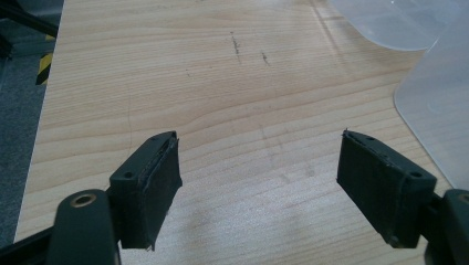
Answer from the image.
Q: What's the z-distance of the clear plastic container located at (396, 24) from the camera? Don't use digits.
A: Eight inches.
